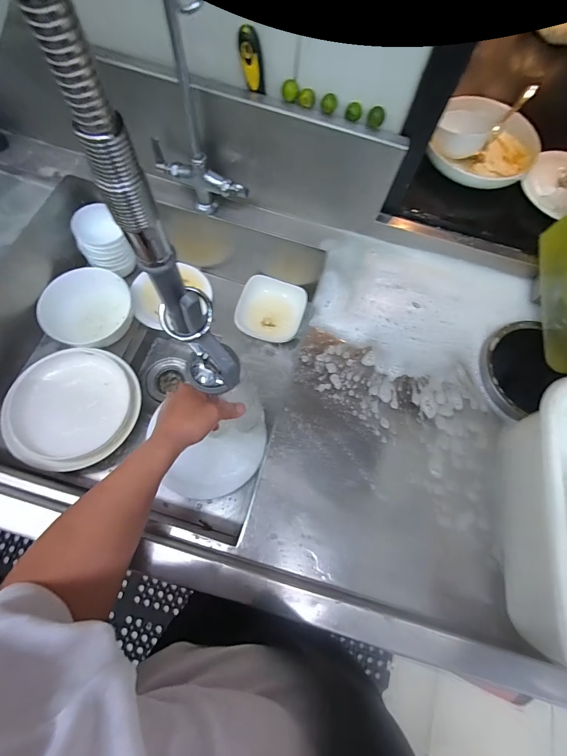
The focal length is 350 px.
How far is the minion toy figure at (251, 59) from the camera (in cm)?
52.2
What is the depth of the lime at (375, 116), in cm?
54.8
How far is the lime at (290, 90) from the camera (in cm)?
54.7
